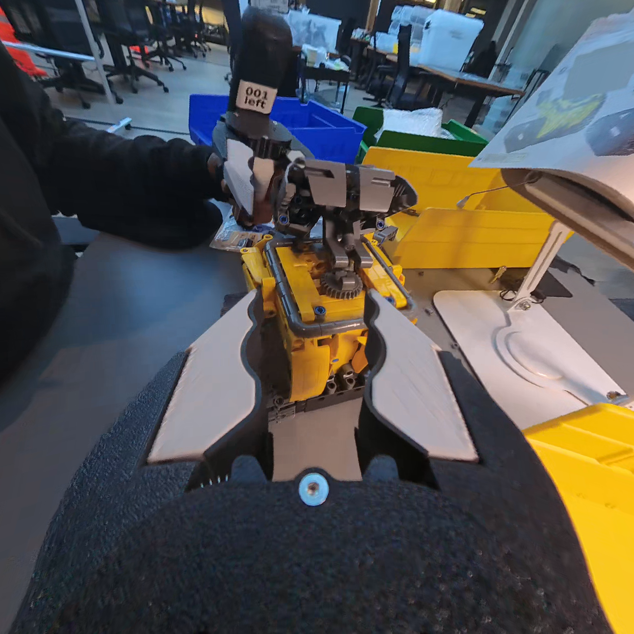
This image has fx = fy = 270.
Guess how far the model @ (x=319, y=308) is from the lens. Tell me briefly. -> The z-distance from the camera to the model @ (x=319, y=308) is 15.7 centimeters.
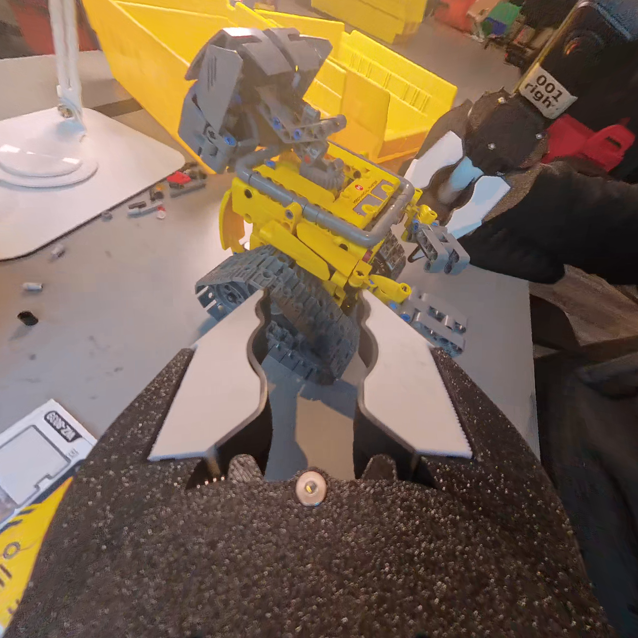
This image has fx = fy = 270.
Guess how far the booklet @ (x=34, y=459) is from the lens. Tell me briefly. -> The z-distance from the camera to the booklet @ (x=34, y=459) is 14.6 centimeters.
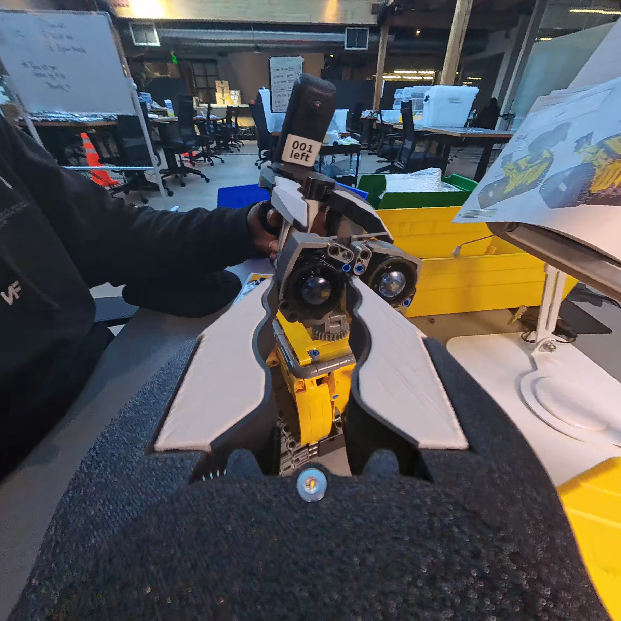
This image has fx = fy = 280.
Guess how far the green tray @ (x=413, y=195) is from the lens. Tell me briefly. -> The z-distance from the camera to the green tray @ (x=413, y=195) is 61.9 centimeters.
